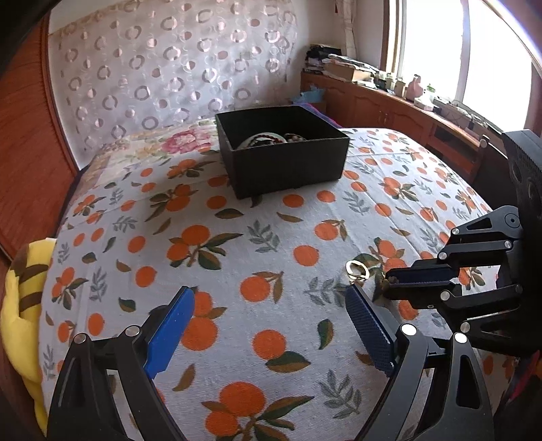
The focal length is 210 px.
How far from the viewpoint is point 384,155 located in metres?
0.294

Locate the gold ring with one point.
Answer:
(356, 269)

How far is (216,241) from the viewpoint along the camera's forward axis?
17.5cm

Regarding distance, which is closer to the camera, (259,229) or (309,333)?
(309,333)

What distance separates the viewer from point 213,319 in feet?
0.428

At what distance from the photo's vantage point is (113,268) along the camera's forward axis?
15.2cm

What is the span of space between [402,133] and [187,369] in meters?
1.580

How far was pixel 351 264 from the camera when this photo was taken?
160mm

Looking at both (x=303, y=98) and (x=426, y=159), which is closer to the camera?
(x=426, y=159)

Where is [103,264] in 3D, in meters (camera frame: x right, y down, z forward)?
(-0.164, 0.033, 0.154)

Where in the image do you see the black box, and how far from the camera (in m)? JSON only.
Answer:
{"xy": [284, 159], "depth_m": 0.190}

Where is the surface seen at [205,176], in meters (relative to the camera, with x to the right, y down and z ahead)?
(-0.080, -0.066, 0.241)

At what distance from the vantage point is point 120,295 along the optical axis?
0.136 m

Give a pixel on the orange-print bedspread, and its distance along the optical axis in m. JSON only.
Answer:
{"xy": [236, 257], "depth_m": 0.165}

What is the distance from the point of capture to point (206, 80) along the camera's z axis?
150.1 cm

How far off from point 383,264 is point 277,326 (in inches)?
4.09

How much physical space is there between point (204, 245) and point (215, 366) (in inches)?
3.93

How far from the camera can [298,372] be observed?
10.7 centimetres

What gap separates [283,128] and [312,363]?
291mm

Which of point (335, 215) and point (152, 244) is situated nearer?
point (152, 244)
